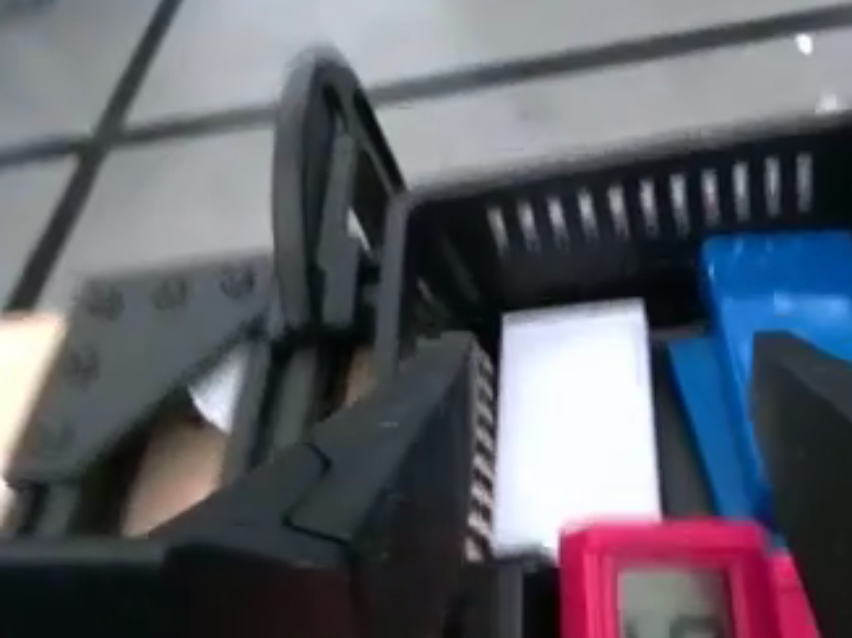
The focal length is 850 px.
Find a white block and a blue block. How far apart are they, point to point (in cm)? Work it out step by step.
White block: pixel (571, 397), depth ≈ 17.6 cm
Blue block: pixel (798, 298), depth ≈ 17.3 cm
Offset in the image plane ≈ 5.1 cm
Depth offset = 17.6 − 17.3 = 0.3 cm
Total distance = √(offset in the image plane² + depth offset²) = √(5.1² + 0.3²) = 5.1 cm
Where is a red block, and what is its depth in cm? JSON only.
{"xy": [587, 568], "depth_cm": 13.7}
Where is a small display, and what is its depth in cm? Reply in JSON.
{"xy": [660, 595], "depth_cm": 13.8}
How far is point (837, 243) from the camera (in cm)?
18.1
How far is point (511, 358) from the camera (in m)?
0.185
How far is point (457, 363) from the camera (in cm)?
9.3
